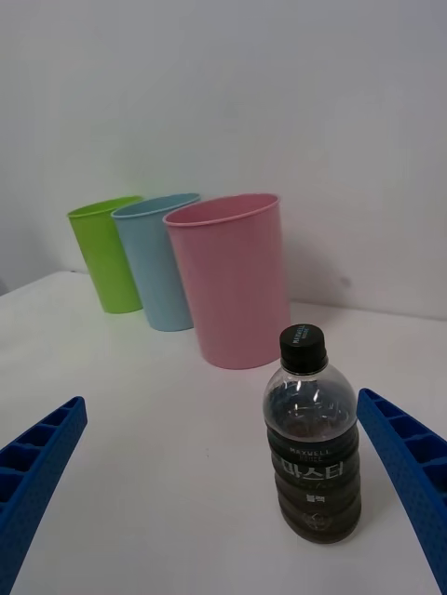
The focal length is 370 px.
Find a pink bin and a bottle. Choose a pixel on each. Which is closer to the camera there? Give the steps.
Pink bin: pixel (234, 279), depth ≈ 46.9 cm
Bottle: pixel (312, 446), depth ≈ 24.5 cm
Depths: 24.5 < 46.9
Closer: bottle
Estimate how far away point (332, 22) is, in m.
0.47
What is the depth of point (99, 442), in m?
0.45
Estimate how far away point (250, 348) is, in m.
0.51
